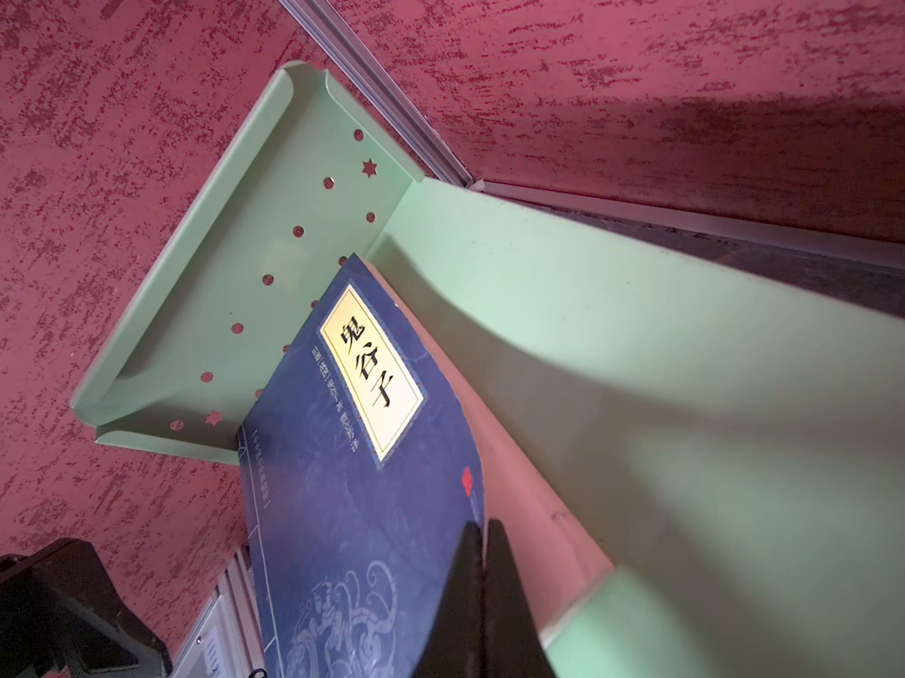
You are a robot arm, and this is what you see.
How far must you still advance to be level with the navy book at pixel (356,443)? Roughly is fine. 57 mm forward.
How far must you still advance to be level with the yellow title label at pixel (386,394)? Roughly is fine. 65 mm forward.
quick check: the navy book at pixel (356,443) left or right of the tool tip Left, that's it.
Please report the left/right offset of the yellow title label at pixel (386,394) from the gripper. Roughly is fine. Around 38 mm to the left.
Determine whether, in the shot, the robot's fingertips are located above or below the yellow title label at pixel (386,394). The robot's fingertips appear below the yellow title label at pixel (386,394) in the shot.
